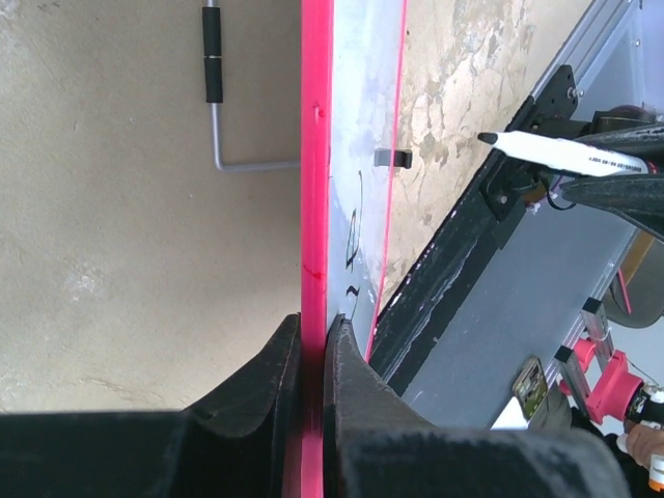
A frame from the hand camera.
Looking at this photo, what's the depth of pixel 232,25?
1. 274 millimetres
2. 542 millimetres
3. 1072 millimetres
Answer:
1
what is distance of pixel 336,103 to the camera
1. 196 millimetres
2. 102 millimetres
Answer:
2
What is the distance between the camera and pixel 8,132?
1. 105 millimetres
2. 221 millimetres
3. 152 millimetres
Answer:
2
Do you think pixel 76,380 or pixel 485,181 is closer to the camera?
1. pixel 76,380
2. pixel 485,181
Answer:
1
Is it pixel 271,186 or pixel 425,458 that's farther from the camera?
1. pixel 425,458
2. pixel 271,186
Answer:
2
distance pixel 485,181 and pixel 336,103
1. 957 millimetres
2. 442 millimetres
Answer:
2
